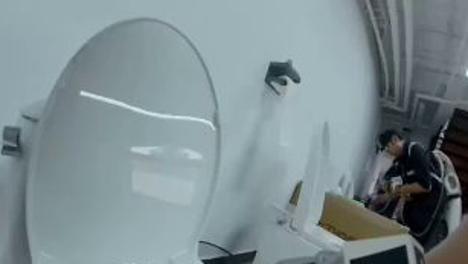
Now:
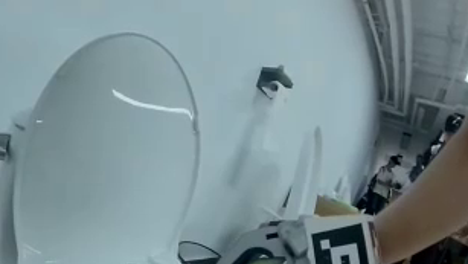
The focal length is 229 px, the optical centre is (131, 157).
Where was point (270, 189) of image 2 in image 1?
[279, 186]
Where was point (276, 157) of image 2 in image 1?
[284, 154]
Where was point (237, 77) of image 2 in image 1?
[245, 71]
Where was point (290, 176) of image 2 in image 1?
[299, 172]
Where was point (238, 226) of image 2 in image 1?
[247, 224]
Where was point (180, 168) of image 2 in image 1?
[200, 164]
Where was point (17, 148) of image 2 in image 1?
[29, 143]
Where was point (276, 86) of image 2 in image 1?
[285, 81]
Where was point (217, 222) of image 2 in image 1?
[226, 219]
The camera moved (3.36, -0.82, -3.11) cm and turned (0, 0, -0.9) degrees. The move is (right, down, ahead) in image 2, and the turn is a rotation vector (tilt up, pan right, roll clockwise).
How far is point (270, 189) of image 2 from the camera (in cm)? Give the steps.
Same point in image 1: (279, 186)
Lens distortion: too large to triangulate
Estimated depth ≈ 132.4 cm
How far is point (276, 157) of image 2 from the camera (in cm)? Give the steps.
Same point in image 1: (284, 154)
Lens distortion: too large to triangulate
Estimated depth ≈ 123.8 cm
